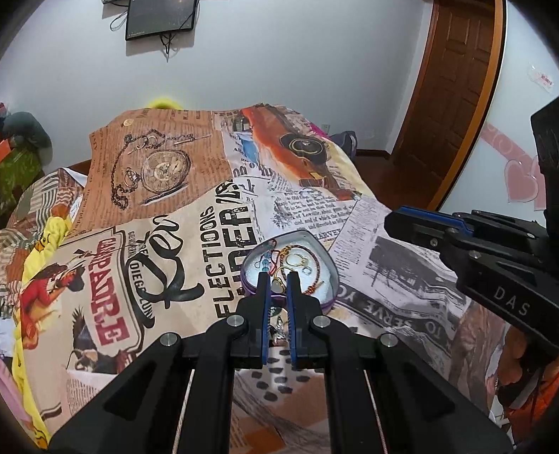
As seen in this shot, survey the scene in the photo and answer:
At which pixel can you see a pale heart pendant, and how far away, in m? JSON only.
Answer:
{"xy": [278, 285], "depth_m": 0.203}

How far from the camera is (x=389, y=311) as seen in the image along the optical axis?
0.701 feet

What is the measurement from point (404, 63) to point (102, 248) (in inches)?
90.69

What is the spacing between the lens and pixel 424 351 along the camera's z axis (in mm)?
155

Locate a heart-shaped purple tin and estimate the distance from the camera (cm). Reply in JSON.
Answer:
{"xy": [322, 253], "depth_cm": 23.7}

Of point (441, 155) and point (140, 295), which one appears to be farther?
point (441, 155)

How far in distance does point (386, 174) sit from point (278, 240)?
6.270 ft

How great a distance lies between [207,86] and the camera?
106.7cm

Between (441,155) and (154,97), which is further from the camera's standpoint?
(441,155)

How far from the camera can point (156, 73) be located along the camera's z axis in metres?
0.864

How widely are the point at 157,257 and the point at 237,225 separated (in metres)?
0.116

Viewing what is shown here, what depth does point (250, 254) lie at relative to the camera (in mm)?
223

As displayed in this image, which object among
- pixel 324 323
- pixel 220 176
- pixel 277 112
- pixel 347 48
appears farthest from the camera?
pixel 347 48

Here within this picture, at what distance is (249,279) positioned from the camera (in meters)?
0.205

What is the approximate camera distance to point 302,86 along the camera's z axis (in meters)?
1.280

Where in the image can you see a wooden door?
(452, 88)

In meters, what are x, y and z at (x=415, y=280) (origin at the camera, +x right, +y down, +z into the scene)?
(0.181, 0.072, 0.243)

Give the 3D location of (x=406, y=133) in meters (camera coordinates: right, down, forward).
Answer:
(1.211, -0.889, 1.684)

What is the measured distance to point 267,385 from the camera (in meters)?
0.146

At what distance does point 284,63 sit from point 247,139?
93.9cm

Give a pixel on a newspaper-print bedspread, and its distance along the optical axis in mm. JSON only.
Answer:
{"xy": [194, 215], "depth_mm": 306}
